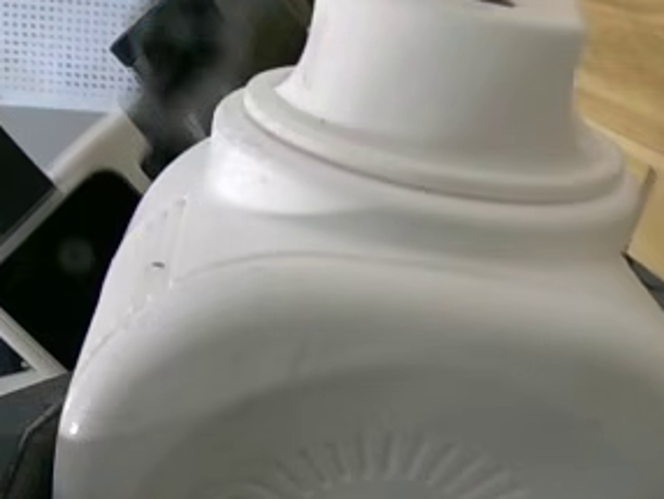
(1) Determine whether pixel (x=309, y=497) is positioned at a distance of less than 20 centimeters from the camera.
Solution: yep
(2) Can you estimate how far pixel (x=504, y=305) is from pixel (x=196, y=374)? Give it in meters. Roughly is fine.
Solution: approx 0.02 meters
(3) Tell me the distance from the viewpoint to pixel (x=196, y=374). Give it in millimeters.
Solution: That's 65 millimeters.
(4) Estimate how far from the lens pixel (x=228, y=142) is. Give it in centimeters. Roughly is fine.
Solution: About 8 centimeters.
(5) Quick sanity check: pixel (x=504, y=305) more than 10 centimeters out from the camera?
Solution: nope
